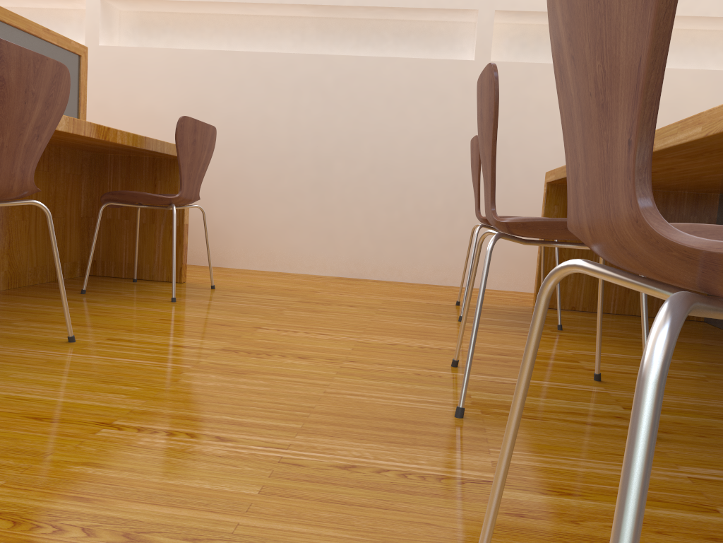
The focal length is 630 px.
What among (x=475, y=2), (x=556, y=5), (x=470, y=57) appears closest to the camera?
(x=556, y=5)

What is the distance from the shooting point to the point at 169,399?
122 cm

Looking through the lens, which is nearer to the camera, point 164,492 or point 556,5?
point 556,5

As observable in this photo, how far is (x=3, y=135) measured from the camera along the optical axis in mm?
1330

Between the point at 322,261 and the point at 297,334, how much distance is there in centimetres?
163

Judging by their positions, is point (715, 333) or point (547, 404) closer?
point (547, 404)

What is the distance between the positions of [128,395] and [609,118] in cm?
109

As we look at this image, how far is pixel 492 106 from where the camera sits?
1192mm

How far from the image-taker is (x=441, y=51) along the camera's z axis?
354 centimetres

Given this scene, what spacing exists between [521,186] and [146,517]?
2.91 m

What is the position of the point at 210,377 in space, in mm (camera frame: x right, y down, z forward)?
(-332, 234, 1379)

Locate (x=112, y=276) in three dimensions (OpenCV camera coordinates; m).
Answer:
(-1.14, 0.02, 2.87)

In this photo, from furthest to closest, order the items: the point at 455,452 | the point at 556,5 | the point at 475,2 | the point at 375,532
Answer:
the point at 475,2, the point at 455,452, the point at 375,532, the point at 556,5

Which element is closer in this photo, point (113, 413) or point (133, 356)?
point (113, 413)

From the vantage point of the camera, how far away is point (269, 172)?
3.51 metres

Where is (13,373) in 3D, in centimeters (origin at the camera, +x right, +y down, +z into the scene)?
(-73, 21, 131)

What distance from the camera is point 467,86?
3.33 meters

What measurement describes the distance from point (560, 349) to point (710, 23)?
92.5 inches

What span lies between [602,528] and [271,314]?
152 cm

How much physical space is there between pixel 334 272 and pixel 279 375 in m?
2.09

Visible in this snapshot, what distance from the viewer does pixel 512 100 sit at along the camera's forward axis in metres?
3.31

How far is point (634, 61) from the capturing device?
33 cm

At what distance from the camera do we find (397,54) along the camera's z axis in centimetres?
358
